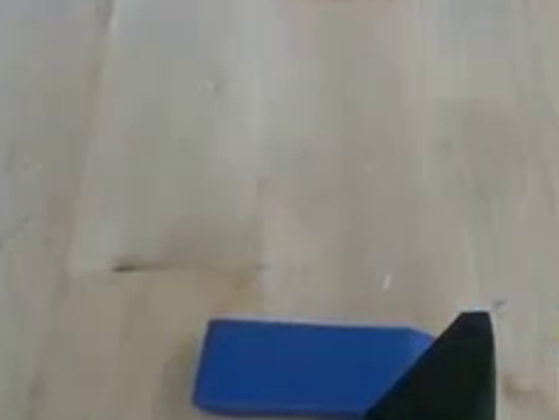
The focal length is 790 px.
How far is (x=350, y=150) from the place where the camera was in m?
0.210

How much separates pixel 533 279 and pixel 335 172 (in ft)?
0.188

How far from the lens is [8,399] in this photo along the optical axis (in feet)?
0.579

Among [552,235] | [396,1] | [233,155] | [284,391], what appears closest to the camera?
[284,391]

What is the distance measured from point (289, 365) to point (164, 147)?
7.2 cm

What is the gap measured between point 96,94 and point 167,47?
24 millimetres

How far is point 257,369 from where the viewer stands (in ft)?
0.555

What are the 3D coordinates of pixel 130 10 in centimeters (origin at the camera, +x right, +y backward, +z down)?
(-4.1, -24.5, -5.7)

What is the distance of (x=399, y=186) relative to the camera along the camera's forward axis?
0.661 feet

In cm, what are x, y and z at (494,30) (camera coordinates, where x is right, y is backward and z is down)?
(6.4, -23.4, -5.4)

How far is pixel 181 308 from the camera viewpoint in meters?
0.186

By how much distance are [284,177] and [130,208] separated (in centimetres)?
3.7

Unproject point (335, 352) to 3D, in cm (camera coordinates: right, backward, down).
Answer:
(1.2, -17.0, 3.0)

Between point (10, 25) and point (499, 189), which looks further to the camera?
point (10, 25)

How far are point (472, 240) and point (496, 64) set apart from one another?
0.206 feet

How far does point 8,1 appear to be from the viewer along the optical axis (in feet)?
0.818

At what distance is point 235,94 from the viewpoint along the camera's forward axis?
0.224 m

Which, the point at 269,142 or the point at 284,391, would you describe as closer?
the point at 284,391

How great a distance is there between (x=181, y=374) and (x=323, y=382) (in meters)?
0.031

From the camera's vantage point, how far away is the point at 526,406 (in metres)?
0.164

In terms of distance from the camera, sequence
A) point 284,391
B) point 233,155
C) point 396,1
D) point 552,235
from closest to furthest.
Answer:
1. point 284,391
2. point 552,235
3. point 233,155
4. point 396,1

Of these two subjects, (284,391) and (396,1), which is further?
(396,1)

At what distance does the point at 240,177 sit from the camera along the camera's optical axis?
0.206 meters
